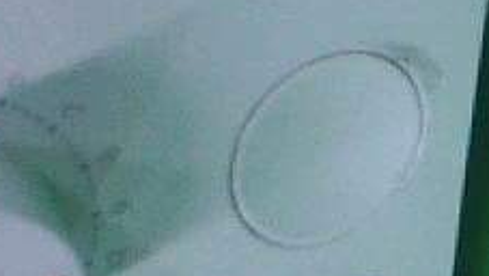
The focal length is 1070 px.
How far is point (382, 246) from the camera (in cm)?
18.2
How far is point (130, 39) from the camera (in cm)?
14.3
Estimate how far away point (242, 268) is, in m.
0.17
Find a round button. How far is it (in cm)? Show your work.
Position in the image: (326, 152)
Edges: (247, 225), (404, 68)
Size in the image = √((404 - 247)² + (225 - 68)²) = 222 px
Actual size ≈ 3.4 cm
Depth = focal length · actual size / size in the image = 1070 · 3.4 / 222 = 16.4 cm
